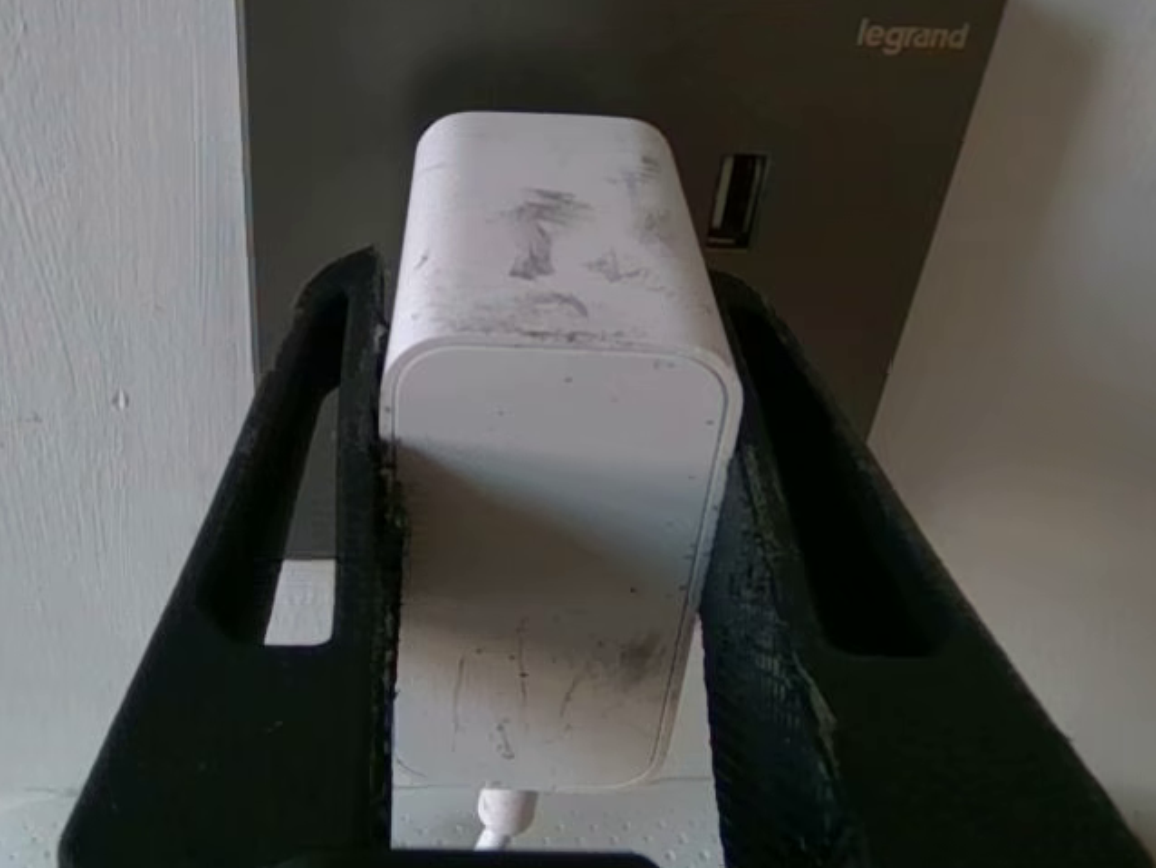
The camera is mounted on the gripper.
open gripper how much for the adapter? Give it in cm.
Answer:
Roughly 3 cm.
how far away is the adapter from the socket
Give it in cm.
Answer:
Roughly 7 cm.
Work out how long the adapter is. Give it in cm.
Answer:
Roughly 7 cm.
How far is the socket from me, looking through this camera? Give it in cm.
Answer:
Roughly 14 cm.
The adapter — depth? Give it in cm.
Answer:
Roughly 10 cm.
